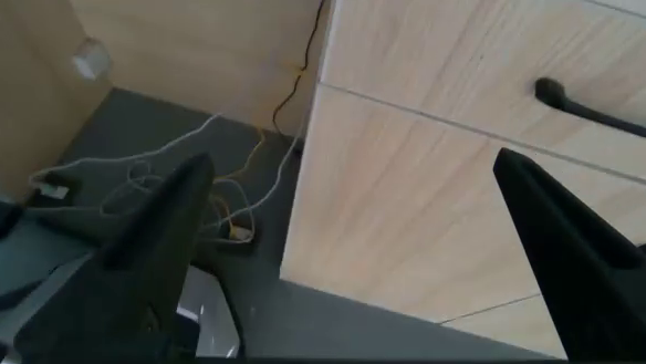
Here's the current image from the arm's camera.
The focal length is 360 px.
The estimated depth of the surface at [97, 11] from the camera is 0.92m.
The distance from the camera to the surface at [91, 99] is 1.12m.
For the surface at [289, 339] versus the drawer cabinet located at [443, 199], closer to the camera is the drawer cabinet located at [443, 199].
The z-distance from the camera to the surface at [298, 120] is 1.10m.
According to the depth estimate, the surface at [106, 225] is 1.03m from the camera.
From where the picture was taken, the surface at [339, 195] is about 0.52m away.
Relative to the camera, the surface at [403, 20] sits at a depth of 0.24m.
